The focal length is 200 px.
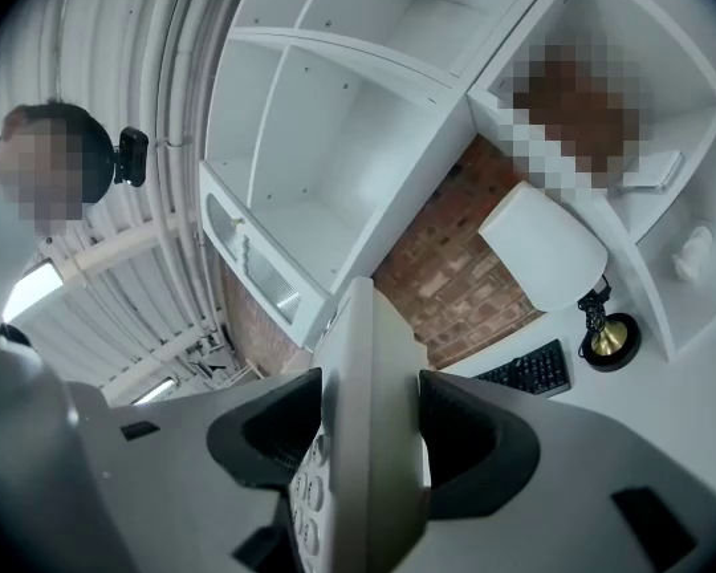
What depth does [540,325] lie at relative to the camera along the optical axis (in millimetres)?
401

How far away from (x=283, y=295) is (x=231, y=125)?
57.5 centimetres

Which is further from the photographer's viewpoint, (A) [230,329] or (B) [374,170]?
(A) [230,329]

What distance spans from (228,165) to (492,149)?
2.564ft

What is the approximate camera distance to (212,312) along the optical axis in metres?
2.21

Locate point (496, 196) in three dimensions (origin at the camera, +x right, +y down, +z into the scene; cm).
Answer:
(33.7, -21.8, 40.4)

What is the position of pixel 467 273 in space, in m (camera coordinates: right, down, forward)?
(0.319, -0.035, 0.542)

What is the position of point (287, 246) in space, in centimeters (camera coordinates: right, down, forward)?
(-17.0, -9.6, 46.7)

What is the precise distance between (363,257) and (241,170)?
1.779 feet

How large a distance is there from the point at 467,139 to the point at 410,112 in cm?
16.3

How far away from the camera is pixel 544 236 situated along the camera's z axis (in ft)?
0.68

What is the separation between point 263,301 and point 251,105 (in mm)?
646

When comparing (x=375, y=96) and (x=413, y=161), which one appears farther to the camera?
(x=375, y=96)

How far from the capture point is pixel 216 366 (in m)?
3.06

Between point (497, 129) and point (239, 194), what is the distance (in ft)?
2.00

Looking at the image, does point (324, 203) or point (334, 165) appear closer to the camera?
point (334, 165)

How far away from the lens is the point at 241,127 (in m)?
0.52

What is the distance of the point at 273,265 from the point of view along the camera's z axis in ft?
1.58

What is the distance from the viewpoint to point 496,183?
389 mm

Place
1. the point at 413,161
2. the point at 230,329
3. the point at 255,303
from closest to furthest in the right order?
the point at 413,161, the point at 255,303, the point at 230,329

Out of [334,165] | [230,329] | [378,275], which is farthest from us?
[230,329]

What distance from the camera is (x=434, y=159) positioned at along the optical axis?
0.26 meters

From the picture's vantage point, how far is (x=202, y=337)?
2.38 meters
